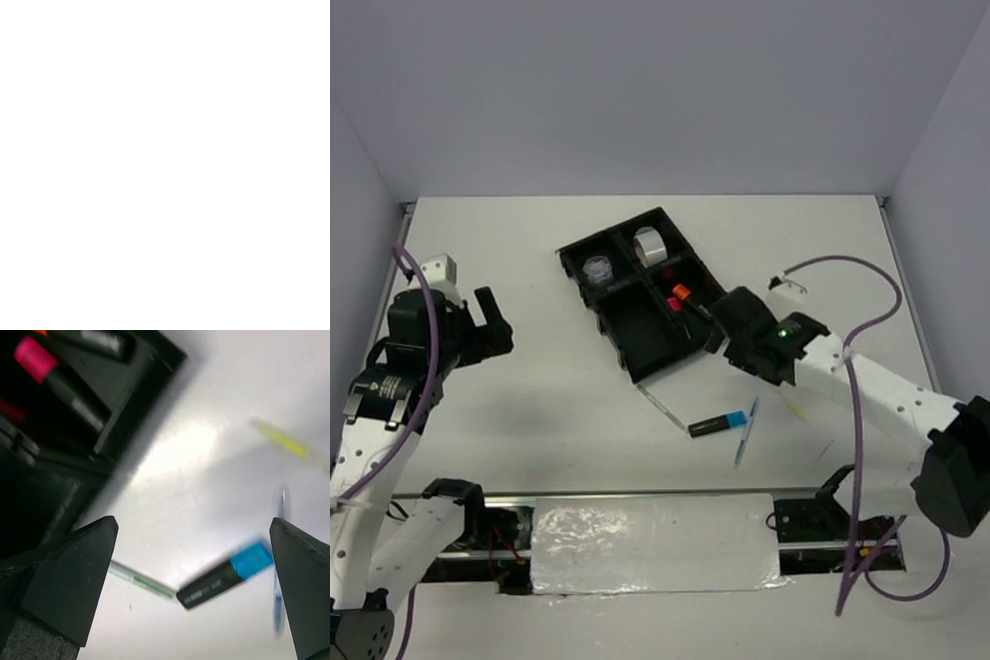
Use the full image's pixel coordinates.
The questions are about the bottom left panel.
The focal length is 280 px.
(1) Measure the blue pen at pixel <278, 610> to the pink-capped marker at pixel <43, 365>, straight line. [meters] Number only.
Solution: 0.318
(2) The pink-capped marker at pixel <43, 365> width (meters)? Number only.
Solution: 0.037
(3) What distance is the blue-capped marker at pixel <225, 574> from the camera at (meters)? Number only.
Solution: 0.258
